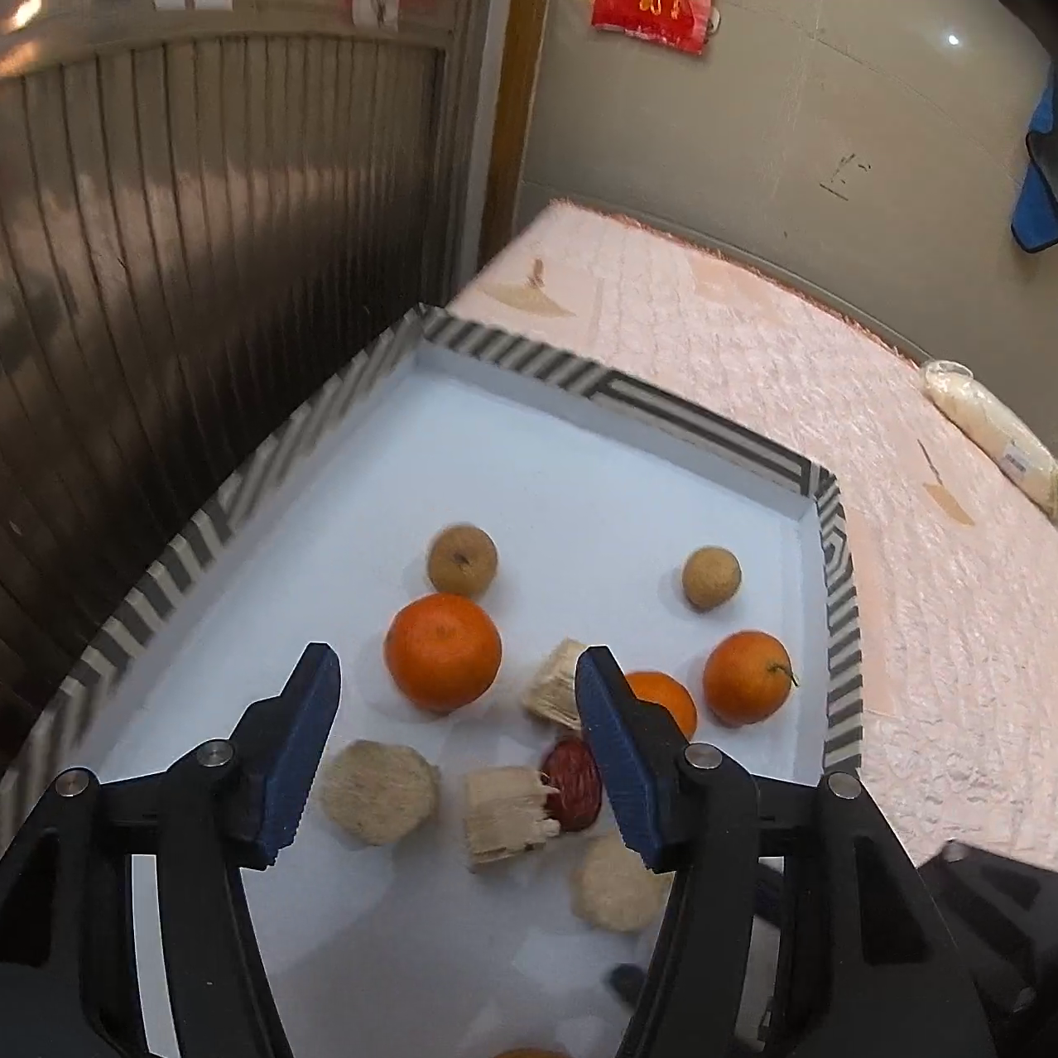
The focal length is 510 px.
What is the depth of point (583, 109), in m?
0.521
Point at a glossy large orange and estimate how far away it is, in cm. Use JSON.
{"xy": [444, 664], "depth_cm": 13.3}
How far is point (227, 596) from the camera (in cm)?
16.4
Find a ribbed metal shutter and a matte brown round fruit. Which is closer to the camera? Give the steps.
Ribbed metal shutter: pixel (90, 327), depth ~ 19.5 cm
Matte brown round fruit: pixel (463, 560), depth ~ 16.0 cm
Depths: 16.0 < 19.5
Closer: matte brown round fruit
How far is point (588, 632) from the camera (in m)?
0.171
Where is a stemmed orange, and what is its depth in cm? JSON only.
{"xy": [748, 676], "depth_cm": 13.5}
